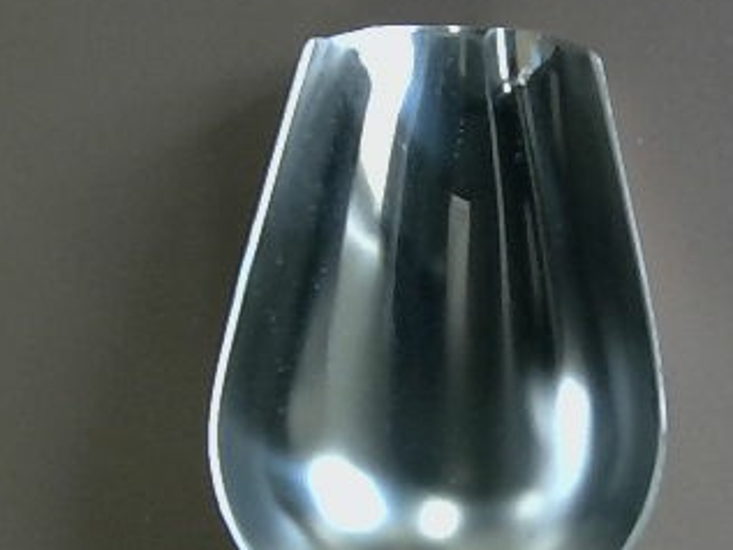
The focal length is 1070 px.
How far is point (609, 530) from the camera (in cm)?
22.7
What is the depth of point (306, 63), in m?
0.24
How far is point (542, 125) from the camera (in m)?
0.24
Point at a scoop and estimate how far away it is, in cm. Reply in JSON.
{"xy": [438, 414], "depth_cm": 24.1}
